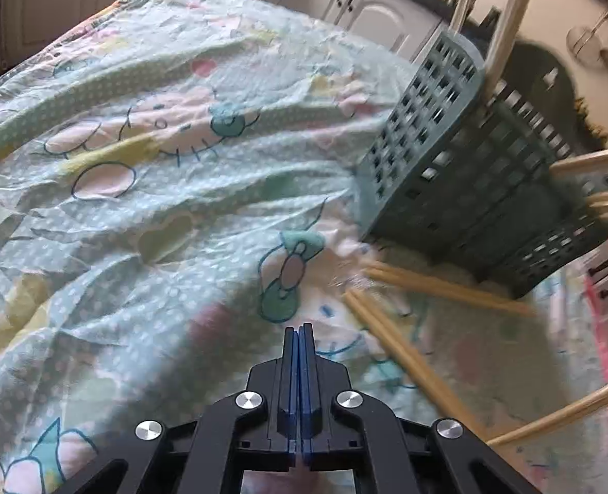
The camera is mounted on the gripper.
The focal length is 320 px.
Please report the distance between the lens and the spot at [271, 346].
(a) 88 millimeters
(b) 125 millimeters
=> b
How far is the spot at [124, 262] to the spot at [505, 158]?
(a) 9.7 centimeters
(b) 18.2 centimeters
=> b
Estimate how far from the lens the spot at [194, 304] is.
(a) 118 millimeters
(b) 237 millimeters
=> a
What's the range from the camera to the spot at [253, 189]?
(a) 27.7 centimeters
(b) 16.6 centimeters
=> b
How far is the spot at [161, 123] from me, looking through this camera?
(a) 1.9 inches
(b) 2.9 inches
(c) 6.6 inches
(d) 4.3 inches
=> c
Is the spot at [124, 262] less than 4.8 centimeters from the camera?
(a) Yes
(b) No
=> b
